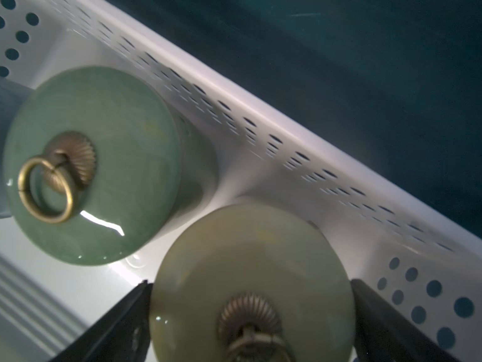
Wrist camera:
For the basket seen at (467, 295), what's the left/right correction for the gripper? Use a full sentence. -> Measured sideways from the fingers, the position of the basket seen at (467, 295) is 9.9cm right.
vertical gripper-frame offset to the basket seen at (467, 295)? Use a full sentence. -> The up/down move of the end effector in its own frame that lines it up with the basket seen at (467, 295) is 0.2cm up.
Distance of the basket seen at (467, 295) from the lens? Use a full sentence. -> Measured from the camera, the basket seen at (467, 295) is 9.4cm away.
